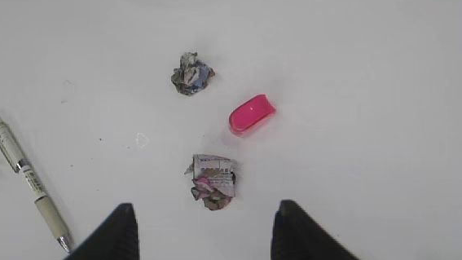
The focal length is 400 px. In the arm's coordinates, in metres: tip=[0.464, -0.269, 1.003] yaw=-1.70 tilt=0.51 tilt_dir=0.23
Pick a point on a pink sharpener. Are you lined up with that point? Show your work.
Pink sharpener: at (251, 112)
Spot straight below the gripper: (247, 171)
Gap right in the picture ≈ 0.006 m
Gap up in the picture ≈ 0.047 m
Picture right, in the arm's axes = (cos(yaw), sin(yaw)) = (cos(-1.70), sin(-1.70)) = (-0.129, -0.992)
Picture up, in the arm's axes = (-sin(yaw), cos(yaw)) = (0.992, -0.129)
Move = gap right · picture right + gap up · picture up = 0.006 · (-0.129, -0.992) + 0.047 · (0.992, -0.129) = (0.046, -0.012) m
Target = tip + move = (0.464, -0.269) + (0.046, -0.012) = (0.510, -0.281) m
Distance to move = √(0.046² + (-0.012)²) = 0.048 m
Lined up (within 0.02 m)? 0.048 ≥ 0.02, so no
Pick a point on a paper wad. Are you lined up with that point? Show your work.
Paper wad: at (213, 180)
Spot straight below the gripper: (247, 171)
Gap right in the picture ≈ -0.026 m
Gap up in the picture ≈ -0.005 m
Picture right, in the arm's axes = (cos(yaw), sin(yaw)) = (cos(-1.70), sin(-1.70)) = (-0.129, -0.992)
Picture up, in the arm's axes = (-sin(yaw), cos(yaw)) = (0.992, -0.129)
Move = gap right · picture right + gap up · picture up = -0.026 · (-0.129, -0.992) + (-0.005) · (0.992, -0.129) = (-0.002, 0.026) m
Target = tip + move = (0.464, -0.269) + (-0.002, 0.026) = (0.462, -0.243) m
Distance to move = √((-0.002)² + 0.026²) = 0.026 m
Lined up (within 0.02 m)? 0.026 ≥ 0.02, so no
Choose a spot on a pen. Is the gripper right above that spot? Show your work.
Pen: at (29, 182)
Spot straight below the gripper: (247, 171)
Gap right in the picture ≈ -0.194 m
Gap up in the picture ≈ -0.009 m
Picture right, in the arm's axes = (cos(yaw), sin(yaw)) = (cos(-1.70), sin(-1.70)) = (-0.129, -0.992)
Picture up, in the arm's axes = (-sin(yaw), cos(yaw)) = (0.992, -0.129)
Move = gap right · picture right + gap up · picture up = -0.194 · (-0.129, -0.992) + (-0.009) · (0.992, -0.129) = (0.016, 0.194) m
Target = tip + move = (0.464, -0.269) + (0.016, 0.194) = (0.480, -0.075) m
Distance to move = √(0.016² + 0.194²) = 0.195 m
Lined up (within 0.02 m)? 0.195 ≥ 0.02, so no
